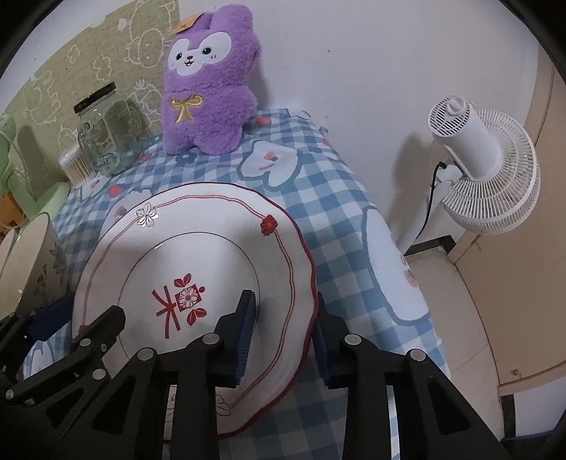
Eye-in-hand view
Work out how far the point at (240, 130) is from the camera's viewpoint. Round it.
Around 0.24 m.

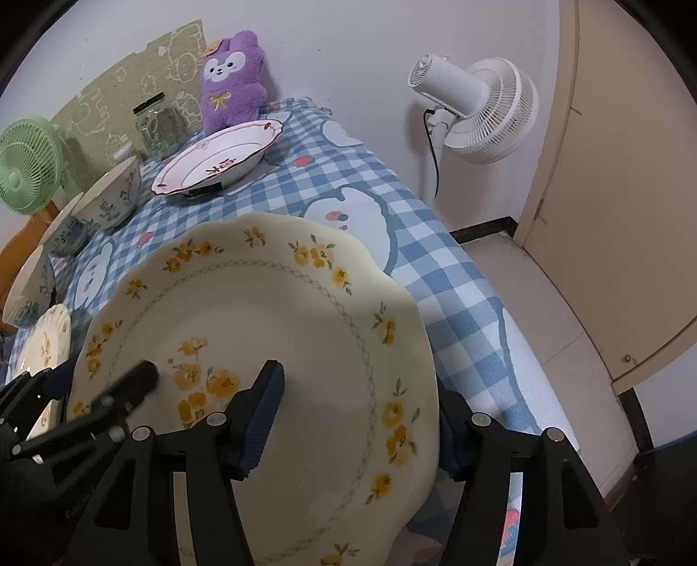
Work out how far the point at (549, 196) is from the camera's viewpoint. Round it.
Around 0.79 m.

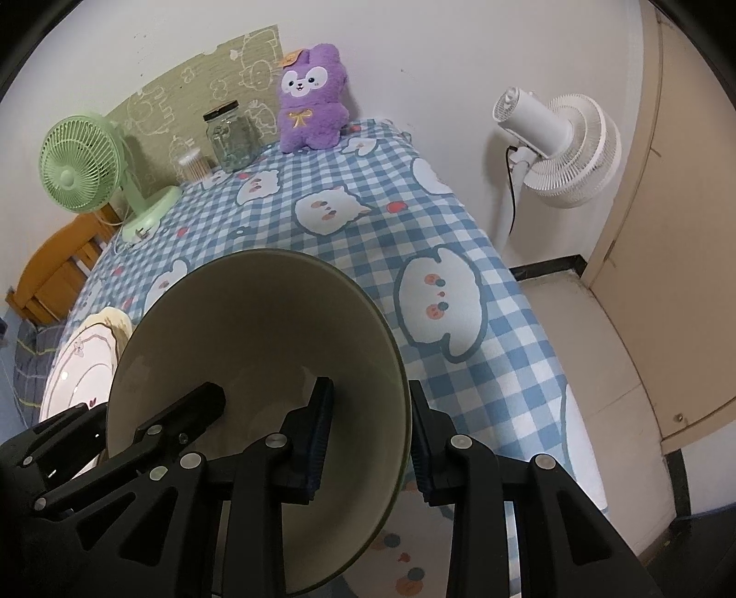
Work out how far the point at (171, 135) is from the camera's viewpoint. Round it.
Around 0.42 m.

